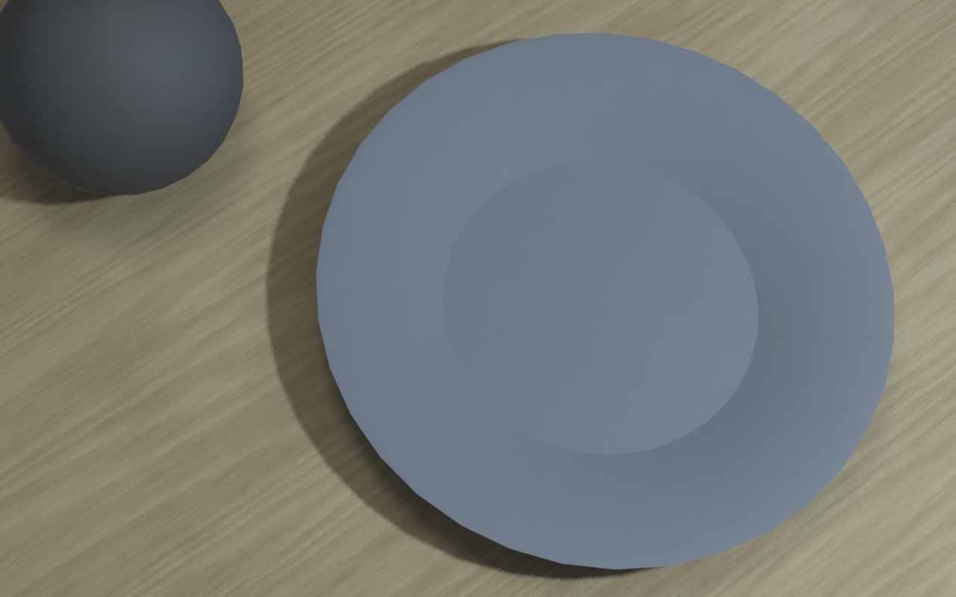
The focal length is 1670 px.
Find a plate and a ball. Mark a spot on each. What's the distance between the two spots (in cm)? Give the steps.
Plate: at (605, 301), depth ≈ 46.4 cm
Ball: at (118, 89), depth ≈ 41.6 cm
Offset in the image plane ≈ 13.6 cm
Depth offset = 46.4 - 41.6 = 4.8 cm
Straight-line distance = sqrt(offset in the image plane^2 + depth offset^2) = sqrt(13.6^2 + 4.8^2) = 14.4 cm
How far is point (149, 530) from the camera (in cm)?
43.4
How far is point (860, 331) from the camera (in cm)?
45.3
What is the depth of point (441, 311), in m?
0.459
